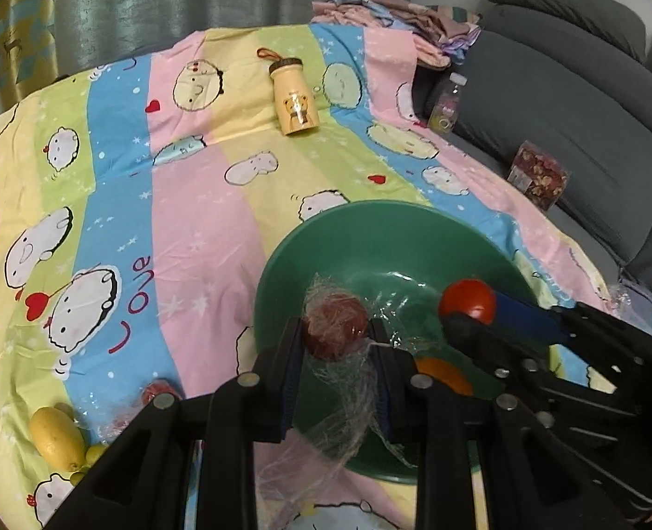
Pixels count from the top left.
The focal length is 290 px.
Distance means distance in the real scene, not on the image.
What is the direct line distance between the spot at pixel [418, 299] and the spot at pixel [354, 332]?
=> 169 mm
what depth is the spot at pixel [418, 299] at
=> 256 mm
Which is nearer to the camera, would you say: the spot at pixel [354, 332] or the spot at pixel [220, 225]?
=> the spot at pixel [354, 332]
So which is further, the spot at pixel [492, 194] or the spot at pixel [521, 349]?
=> the spot at pixel [492, 194]
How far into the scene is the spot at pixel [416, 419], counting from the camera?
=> 67 mm
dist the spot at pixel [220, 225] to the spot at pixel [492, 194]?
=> 447 mm
